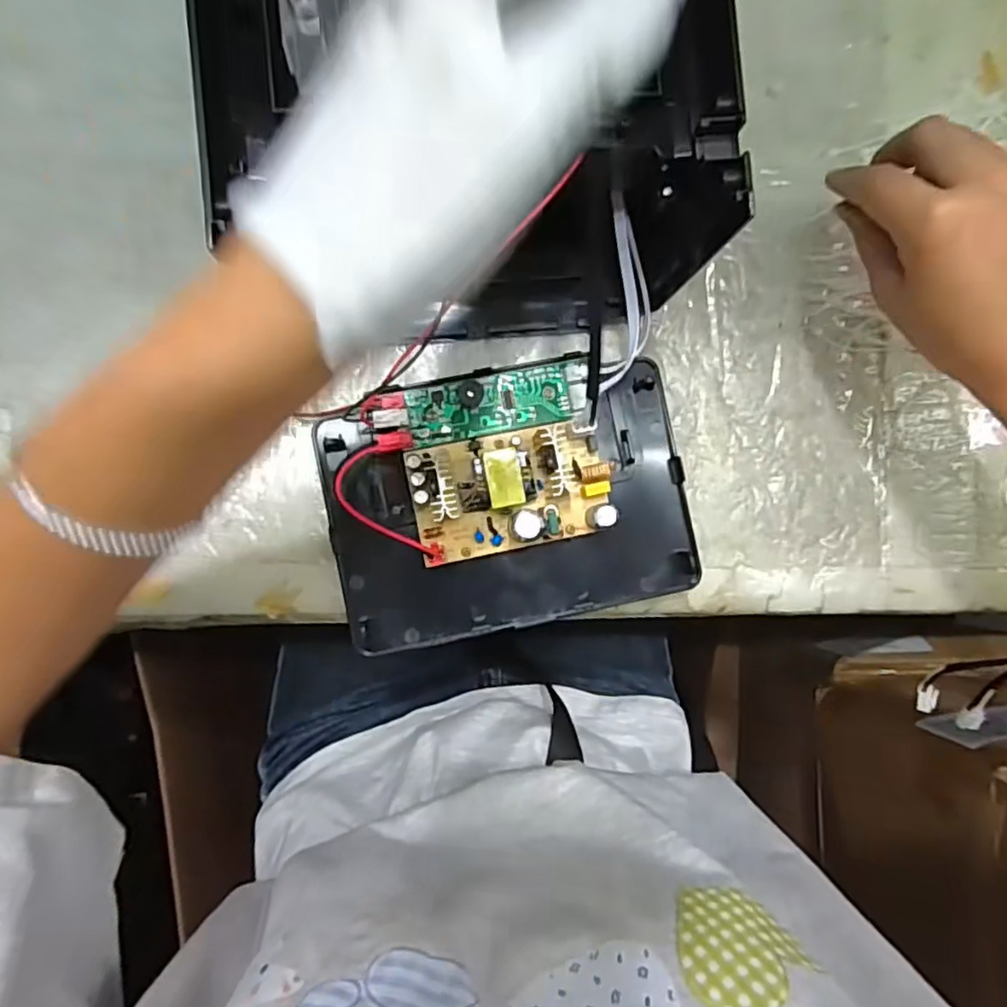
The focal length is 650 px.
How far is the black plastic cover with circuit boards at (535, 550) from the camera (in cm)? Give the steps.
Edges: (329, 536), (683, 465)
Physical size ≈ 18.7 cm
Size in the image = sqrt((683 - 329)^2 + (536 - 465)^2) = 361 px
Depth = focal length * physical size / size in the image = 650 * 18.7 / 361 = 33.7 cm
